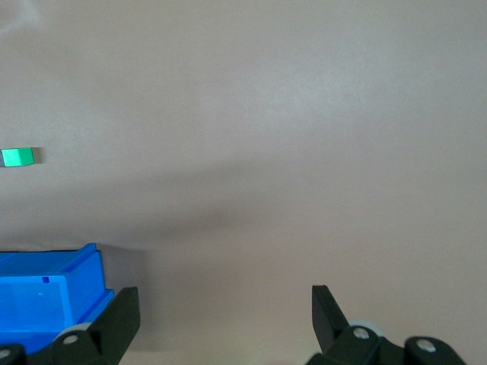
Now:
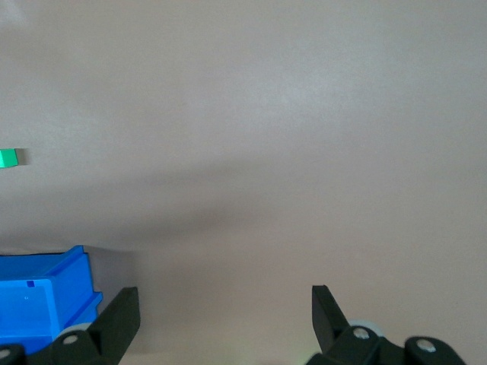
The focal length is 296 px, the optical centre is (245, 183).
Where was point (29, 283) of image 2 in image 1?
[44, 279]
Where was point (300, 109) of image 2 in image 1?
[313, 110]
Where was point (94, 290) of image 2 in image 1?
[106, 287]
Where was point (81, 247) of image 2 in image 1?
[94, 245]
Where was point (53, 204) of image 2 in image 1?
[67, 202]
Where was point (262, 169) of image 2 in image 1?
[274, 170]
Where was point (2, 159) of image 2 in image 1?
[19, 157]
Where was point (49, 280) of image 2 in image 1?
[63, 277]
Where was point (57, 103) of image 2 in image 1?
[72, 103]
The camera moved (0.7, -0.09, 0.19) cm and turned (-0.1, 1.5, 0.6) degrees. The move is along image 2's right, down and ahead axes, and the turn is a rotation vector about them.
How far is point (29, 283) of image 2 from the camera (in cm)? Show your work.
Same point in image 1: (44, 279)
Lens distortion: small
Without the rotation = (44, 279) rotated by (0.1, -1.5, -0.6) degrees = (34, 282)
Shift in x = 34 - 29 = 5 px, too small to triangulate
Depth by eye: about 50.9 cm
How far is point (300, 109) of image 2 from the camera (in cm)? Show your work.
Same point in image 1: (313, 110)
Lens distortion: small
Without the rotation = (313, 110) rotated by (0.1, -1.5, -0.6) degrees = (304, 109)
Shift in x = 304 - 300 = 4 px, too small to triangulate
Depth by eye: about 58.7 cm
